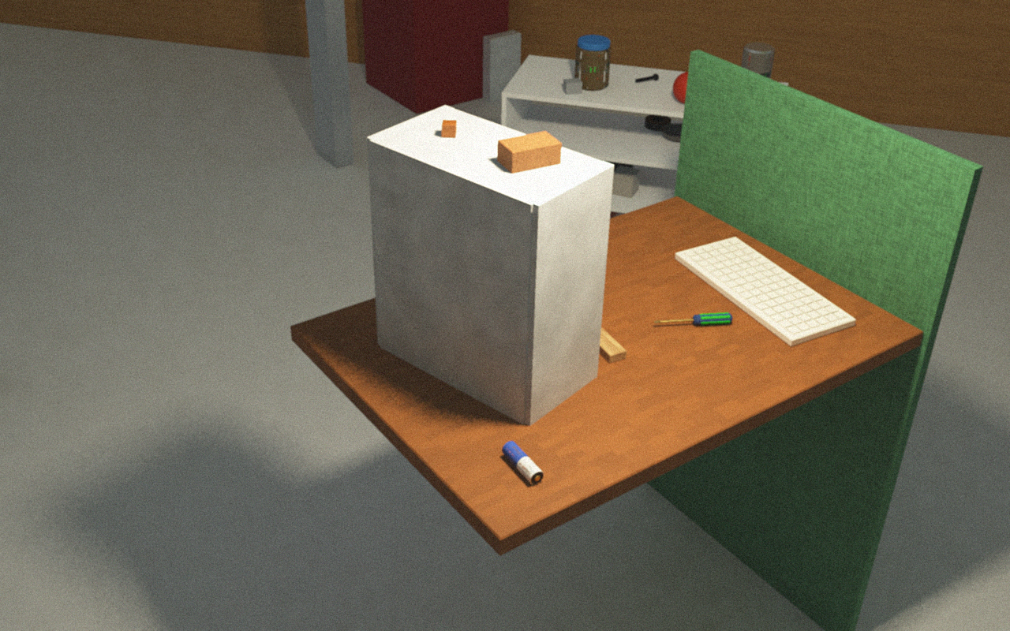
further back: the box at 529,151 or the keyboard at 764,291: The keyboard.
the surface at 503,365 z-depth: 1.5 m.
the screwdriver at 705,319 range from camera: 1.7 m.
